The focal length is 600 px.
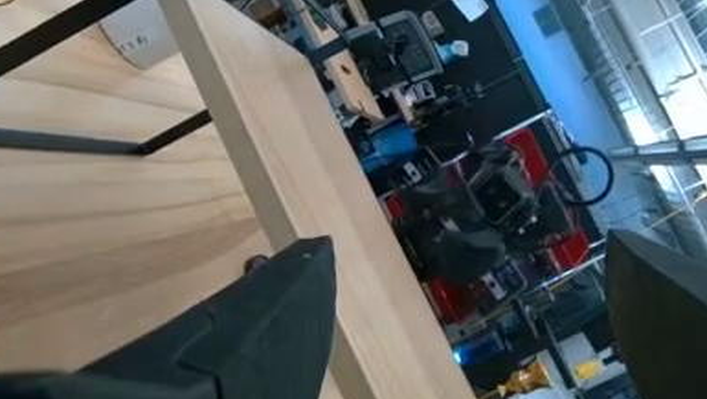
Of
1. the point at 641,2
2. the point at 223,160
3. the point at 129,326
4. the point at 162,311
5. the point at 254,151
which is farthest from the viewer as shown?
the point at 641,2

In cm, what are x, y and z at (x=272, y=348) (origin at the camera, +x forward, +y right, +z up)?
(7.4, -0.9, -1.8)

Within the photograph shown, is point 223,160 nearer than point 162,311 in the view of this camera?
No

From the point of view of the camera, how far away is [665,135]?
387.3 centimetres

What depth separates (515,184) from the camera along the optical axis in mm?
596

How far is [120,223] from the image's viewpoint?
0.406 meters

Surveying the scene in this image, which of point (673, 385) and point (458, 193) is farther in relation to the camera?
point (458, 193)

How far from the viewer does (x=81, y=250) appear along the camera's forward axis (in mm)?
361

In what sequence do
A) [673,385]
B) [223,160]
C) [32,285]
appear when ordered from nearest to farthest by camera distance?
1. [673,385]
2. [32,285]
3. [223,160]

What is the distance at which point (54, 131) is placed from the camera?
0.388 meters

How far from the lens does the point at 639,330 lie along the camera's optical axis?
89 millimetres

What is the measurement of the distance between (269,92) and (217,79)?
52 mm

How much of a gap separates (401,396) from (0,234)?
21.1 cm

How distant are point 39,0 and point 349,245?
0.307 meters

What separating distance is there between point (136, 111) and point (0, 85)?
0.131m

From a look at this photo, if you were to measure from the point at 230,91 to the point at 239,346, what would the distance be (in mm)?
195

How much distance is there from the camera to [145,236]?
42.5cm

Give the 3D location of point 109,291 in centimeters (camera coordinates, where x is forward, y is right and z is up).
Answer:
(36.6, -14.0, -5.2)

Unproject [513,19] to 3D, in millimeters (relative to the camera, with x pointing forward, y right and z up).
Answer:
(4166, 1166, 1313)

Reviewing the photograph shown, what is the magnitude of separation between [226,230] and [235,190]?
0.218ft

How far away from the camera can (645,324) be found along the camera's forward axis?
0.286ft

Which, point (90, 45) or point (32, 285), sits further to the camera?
point (90, 45)

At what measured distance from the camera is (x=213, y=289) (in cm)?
47.3
